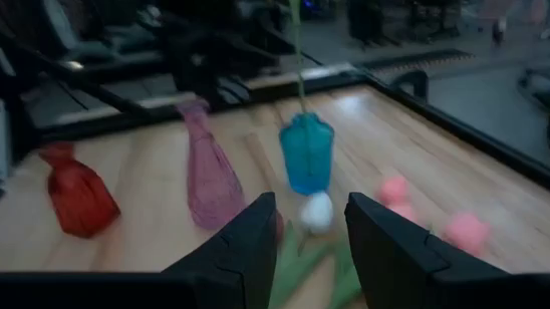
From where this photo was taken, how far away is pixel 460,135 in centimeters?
About 49.8 cm
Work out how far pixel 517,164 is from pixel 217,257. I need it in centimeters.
About 47.2 cm
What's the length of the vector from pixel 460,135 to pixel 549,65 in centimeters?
About 313.9 cm
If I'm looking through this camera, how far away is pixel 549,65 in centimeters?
About 271.7 cm
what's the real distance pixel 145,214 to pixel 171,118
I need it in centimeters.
About 30.2 cm
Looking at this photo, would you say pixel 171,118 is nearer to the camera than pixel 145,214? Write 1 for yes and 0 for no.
0
